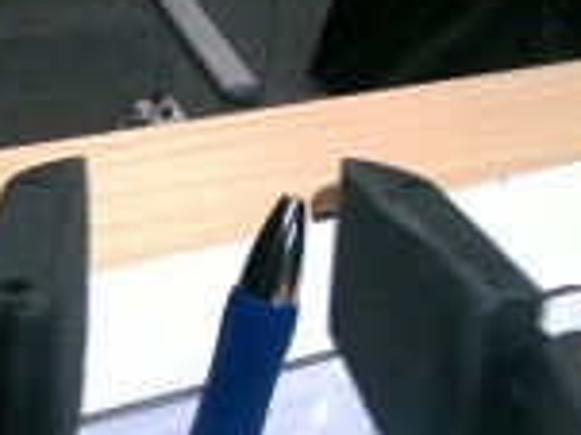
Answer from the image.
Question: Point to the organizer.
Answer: I don't see any organizer in this image.

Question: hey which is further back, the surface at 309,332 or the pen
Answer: the surface at 309,332

